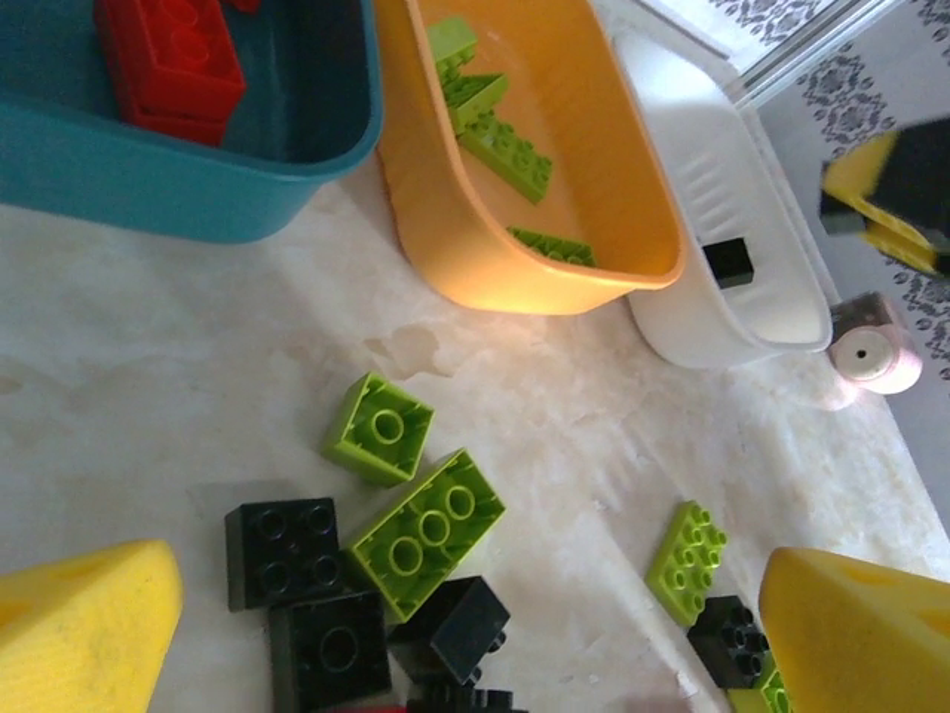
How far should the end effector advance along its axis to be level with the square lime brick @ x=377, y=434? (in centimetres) 11.4
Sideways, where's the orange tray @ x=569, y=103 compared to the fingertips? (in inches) right 2.6
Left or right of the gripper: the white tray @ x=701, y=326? right
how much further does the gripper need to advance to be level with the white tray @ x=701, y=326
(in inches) 9.9
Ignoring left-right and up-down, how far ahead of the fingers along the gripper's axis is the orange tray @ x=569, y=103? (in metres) 0.353
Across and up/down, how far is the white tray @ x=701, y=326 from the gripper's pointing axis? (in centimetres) right 13.7 / down 6.0
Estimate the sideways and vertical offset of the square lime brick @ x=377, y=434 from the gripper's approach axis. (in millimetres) left 34 / down 48
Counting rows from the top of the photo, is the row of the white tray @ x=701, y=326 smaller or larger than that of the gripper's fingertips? smaller
